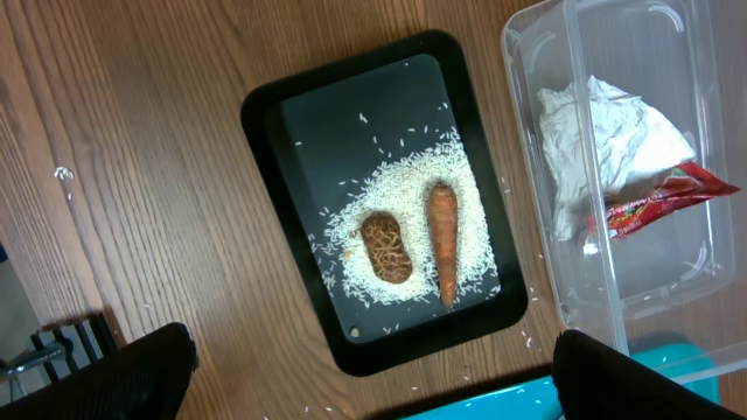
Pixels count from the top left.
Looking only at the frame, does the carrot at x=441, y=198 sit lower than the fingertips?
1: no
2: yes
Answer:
1
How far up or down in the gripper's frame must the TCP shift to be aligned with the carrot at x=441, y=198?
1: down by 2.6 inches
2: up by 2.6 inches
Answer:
1
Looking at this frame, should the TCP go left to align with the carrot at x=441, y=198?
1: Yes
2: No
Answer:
2
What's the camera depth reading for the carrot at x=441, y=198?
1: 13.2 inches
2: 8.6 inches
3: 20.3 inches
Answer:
1
